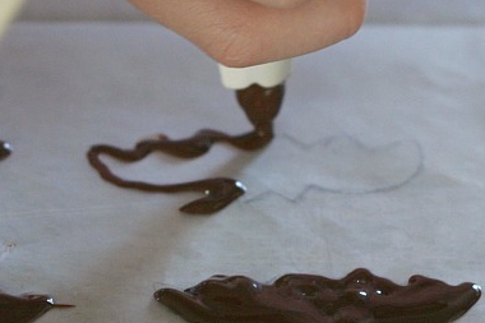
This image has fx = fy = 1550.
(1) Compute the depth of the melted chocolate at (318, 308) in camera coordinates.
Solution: 13.0 in
